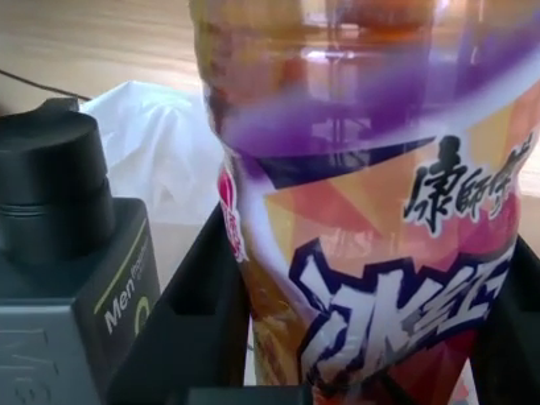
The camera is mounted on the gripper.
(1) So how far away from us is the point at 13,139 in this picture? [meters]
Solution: 0.123 m
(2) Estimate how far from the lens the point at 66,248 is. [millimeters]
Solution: 131 mm
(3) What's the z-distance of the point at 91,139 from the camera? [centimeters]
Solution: 12.8 cm
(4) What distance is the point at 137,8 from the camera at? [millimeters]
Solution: 402 mm
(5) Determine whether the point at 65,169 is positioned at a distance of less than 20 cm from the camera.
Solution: yep
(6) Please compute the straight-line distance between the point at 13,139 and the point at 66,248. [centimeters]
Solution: 3.3 cm
